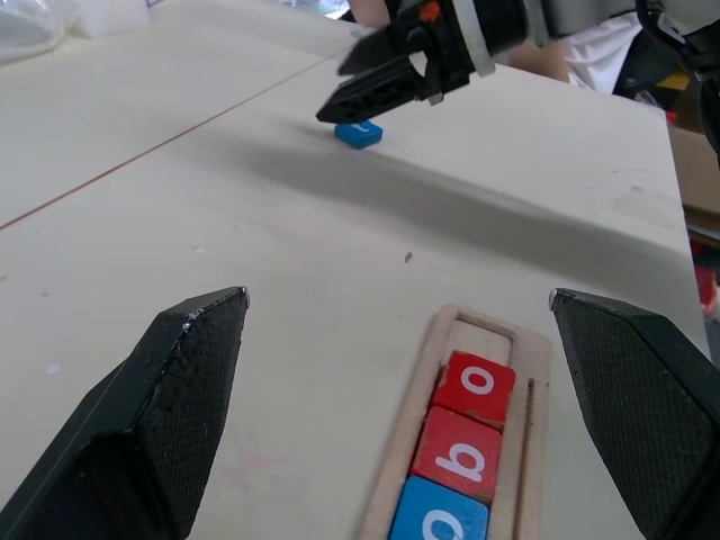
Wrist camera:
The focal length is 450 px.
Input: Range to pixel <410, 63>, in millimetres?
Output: It's about 249 mm away.
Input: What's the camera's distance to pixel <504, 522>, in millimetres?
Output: I'd say 159 mm.
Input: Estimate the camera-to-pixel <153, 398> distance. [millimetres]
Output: About 60 mm.
